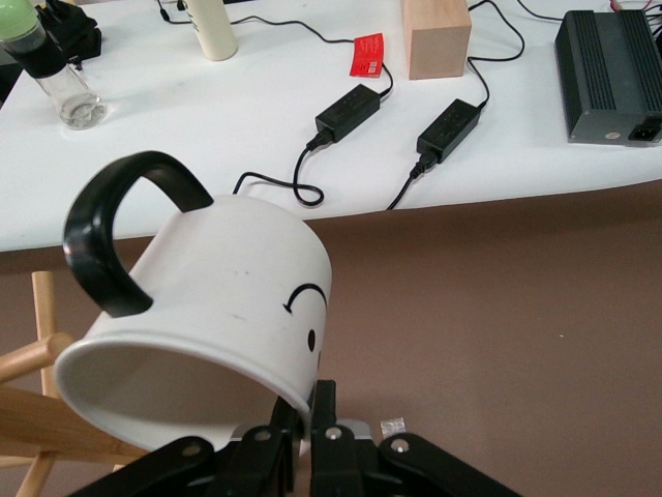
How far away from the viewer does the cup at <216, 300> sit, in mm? 128 mm or so.
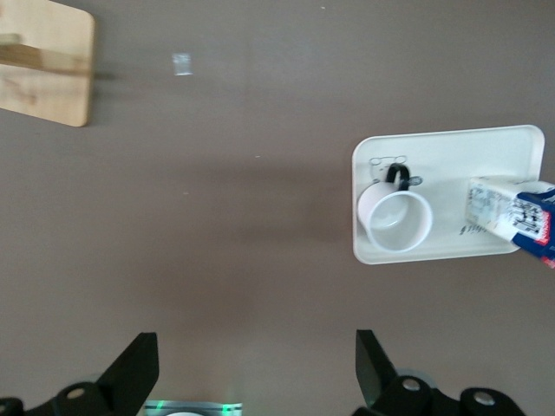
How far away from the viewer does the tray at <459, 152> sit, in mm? 535 mm or so.
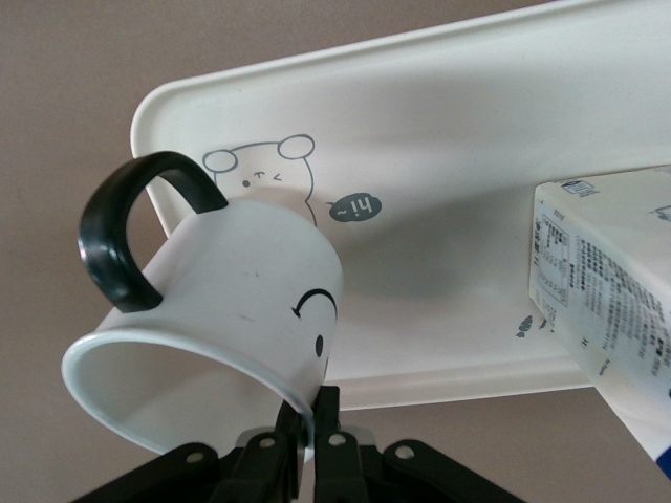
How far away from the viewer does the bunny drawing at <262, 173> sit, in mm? 214 mm or so.
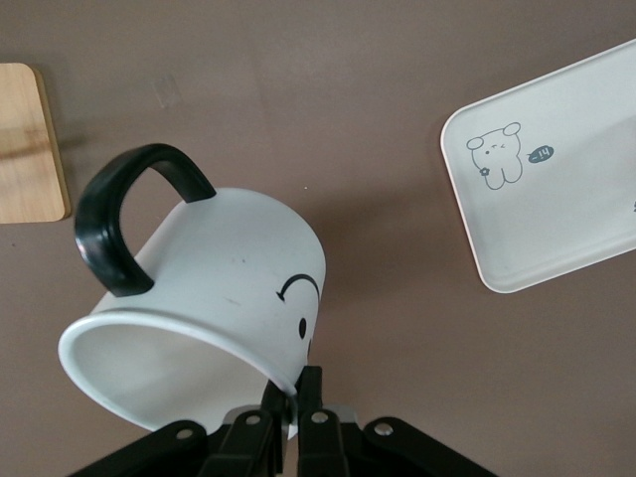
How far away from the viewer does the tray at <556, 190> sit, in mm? 425 mm or so.
